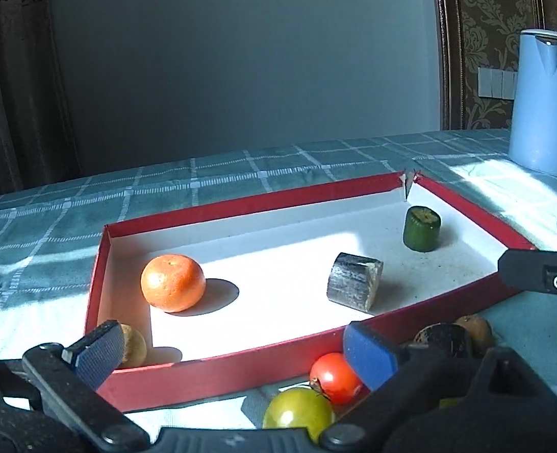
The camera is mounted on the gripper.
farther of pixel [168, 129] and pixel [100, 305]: Pixel [168, 129]
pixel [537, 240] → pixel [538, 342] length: 15.4 centimeters
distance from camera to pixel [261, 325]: 24.2 centimeters
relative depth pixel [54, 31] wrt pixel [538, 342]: 82.1 centimeters
